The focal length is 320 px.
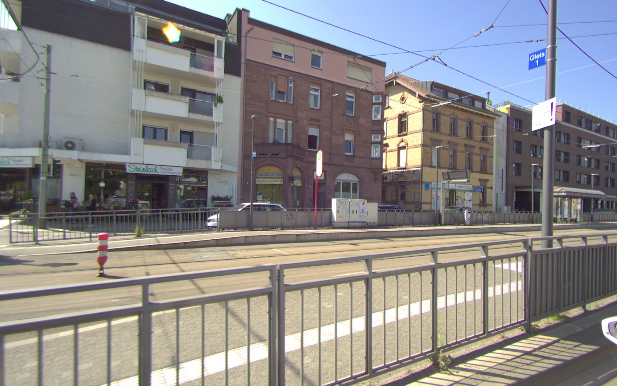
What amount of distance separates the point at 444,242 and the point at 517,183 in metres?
39.8

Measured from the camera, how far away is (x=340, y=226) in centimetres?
1558

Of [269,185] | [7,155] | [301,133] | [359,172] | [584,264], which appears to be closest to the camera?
[584,264]

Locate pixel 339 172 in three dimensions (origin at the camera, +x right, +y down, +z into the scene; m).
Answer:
(2.55, -1.94, 28.06)

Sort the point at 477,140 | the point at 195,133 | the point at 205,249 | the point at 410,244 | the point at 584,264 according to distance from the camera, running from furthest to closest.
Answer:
the point at 477,140
the point at 195,133
the point at 410,244
the point at 205,249
the point at 584,264

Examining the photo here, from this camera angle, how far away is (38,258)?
7.76m

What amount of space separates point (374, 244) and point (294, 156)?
1429cm

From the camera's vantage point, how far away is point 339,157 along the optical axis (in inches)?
1102

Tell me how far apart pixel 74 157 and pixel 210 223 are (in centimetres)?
885

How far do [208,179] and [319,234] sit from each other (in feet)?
40.6

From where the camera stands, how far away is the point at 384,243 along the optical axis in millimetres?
12445

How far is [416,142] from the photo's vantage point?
1347 inches

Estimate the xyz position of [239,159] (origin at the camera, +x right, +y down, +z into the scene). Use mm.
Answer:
(-5230, -2550, 23271)

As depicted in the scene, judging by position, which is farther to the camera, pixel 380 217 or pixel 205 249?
pixel 380 217

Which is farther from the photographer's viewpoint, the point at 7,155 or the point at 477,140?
the point at 477,140

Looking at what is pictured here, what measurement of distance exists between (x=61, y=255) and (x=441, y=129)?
35465 millimetres

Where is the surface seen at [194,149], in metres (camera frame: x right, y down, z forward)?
(-7.99, -3.02, 21.70)

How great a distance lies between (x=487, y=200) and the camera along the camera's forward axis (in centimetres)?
4021

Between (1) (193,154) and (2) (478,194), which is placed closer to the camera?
(1) (193,154)

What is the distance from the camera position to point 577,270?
4.09 meters

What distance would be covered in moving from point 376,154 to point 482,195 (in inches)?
701

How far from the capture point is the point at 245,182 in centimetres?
2356

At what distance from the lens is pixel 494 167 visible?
41.2 meters
